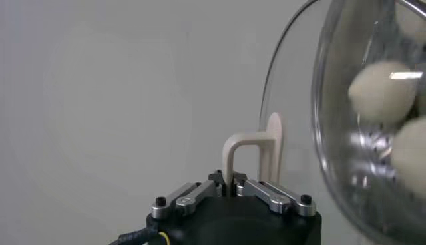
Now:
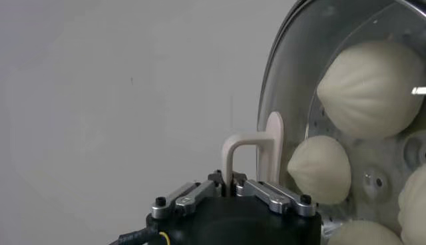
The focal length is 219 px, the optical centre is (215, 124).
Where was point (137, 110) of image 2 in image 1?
[192, 64]
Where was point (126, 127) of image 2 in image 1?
[182, 80]
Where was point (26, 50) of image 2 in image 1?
[97, 11]
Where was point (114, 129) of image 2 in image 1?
[171, 82]
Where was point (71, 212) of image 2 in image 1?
[129, 157]
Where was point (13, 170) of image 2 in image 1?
[83, 119]
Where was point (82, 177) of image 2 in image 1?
[140, 126]
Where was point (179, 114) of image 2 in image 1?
[230, 68]
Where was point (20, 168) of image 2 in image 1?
[88, 117]
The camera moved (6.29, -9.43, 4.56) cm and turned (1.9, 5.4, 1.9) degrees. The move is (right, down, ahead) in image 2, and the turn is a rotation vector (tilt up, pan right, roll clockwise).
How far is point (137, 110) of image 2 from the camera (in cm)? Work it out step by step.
Same point in image 1: (192, 64)
Lens distortion: small
Without the rotation = (192, 64) rotated by (-1.9, -5.4, -1.9) degrees = (169, 72)
Parallax in y = 72 - 110 = -38 px
Pixels from centre = 72 - 124 = -52 px
Depth = (focal length · move down - pixels from centre · move ahead) / parallax = (219 · (-9.43) - (-52) · 4.56) / (-38) = (-2065.17 - (-237.12)) / (-38) = -1828.05 / (-38) = 48.1 cm
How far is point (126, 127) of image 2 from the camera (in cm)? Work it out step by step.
Same point in image 1: (182, 80)
Lens distortion: small
Without the rotation = (182, 80) rotated by (-1.9, -5.4, -1.9) degrees = (159, 88)
Parallax in y = 88 - 127 = -39 px
Pixels from centre = 88 - 124 = -36 px
Depth = (focal length · move down - pixels from centre · move ahead) / parallax = (219 · (-9.43) - (-36) · 4.56) / (-39) = (-2065.17 - (-164.16)) / (-39) = -1901.01 / (-39) = 48.7 cm
